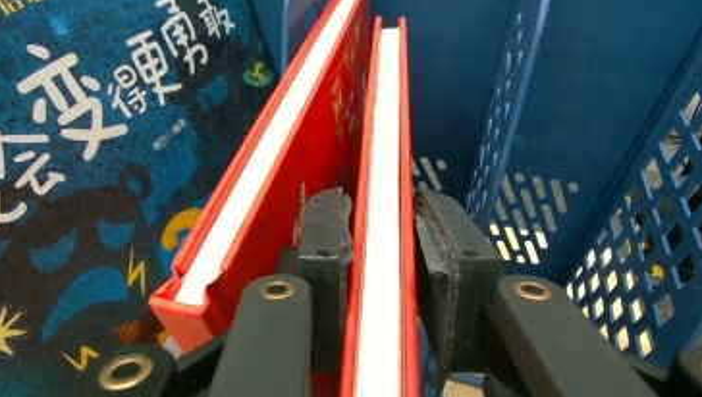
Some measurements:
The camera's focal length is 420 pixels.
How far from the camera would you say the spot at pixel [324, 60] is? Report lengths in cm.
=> 13.2
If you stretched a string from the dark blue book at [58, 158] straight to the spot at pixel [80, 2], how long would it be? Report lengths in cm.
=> 5.6
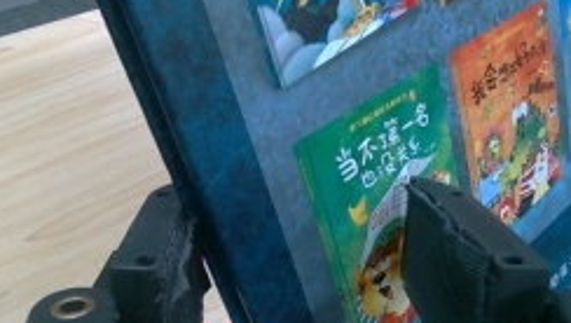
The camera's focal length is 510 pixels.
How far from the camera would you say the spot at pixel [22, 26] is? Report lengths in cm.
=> 131.6
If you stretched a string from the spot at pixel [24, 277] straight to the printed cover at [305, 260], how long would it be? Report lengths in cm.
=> 22.6
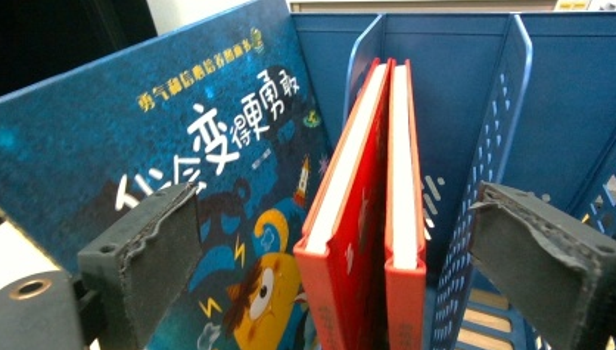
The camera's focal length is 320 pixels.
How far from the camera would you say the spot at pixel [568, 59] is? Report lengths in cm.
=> 20.2
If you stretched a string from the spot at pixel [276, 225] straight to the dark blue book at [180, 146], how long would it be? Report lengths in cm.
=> 9.8
